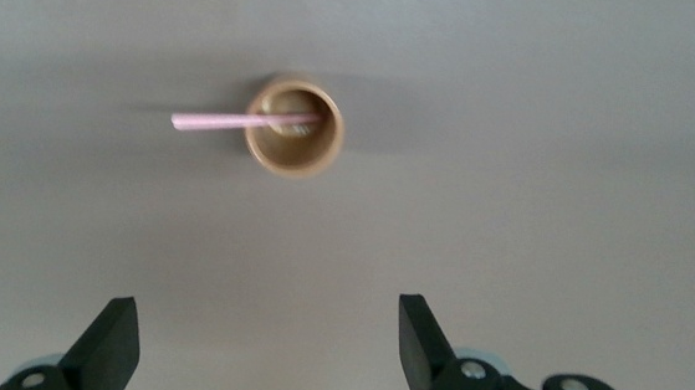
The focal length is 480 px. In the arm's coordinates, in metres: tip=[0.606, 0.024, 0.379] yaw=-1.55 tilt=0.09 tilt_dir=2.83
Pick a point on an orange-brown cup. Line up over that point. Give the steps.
Orange-brown cup: pixel (292, 149)
Going straight down, the gripper lands at: (295, 126)
Gap right in the image ≈ -0.002 m
Gap up in the image ≈ -0.020 m
Image right, in the arm's axes = (cos(yaw), sin(yaw)) = (cos(-1.55), sin(-1.55)) = (0.021, -1.000)
Image up, in the arm's axes = (-sin(yaw), cos(yaw)) = (1.000, 0.021)
Move = gap right × image right + gap up × image up = -0.002 × (0.021, -1.000) + (-0.020) × (1.000, 0.021) = (-0.020, 0.002) m
New position = tip + move = (0.606, 0.024) + (-0.020, 0.002) = (0.586, 0.026) m
Distance to move = √((-0.020)² + 0.002²) = 0.02010 m
Already lined up (within 0.02 m)? 0.02010 ≥ 0.02, so no
